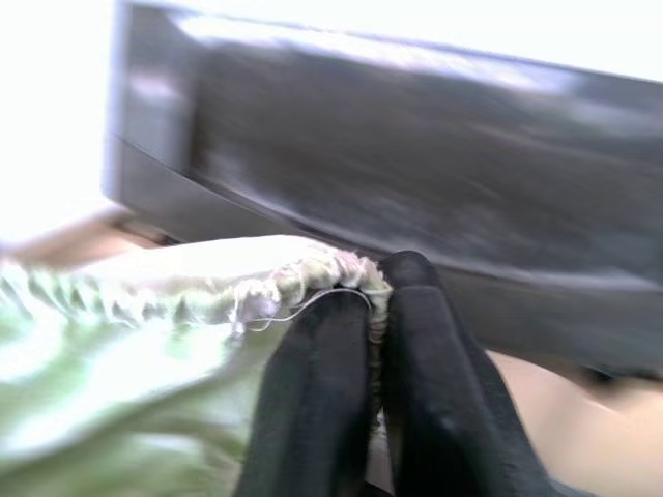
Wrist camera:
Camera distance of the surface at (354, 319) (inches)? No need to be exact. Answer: 3 in
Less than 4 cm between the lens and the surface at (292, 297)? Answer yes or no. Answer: No
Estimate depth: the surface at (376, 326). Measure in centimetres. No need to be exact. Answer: 8 cm
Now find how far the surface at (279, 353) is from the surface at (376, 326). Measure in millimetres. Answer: 20 mm
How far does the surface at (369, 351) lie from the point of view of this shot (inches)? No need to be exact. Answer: 3 in
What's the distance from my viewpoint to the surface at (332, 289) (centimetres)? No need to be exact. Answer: 7 cm
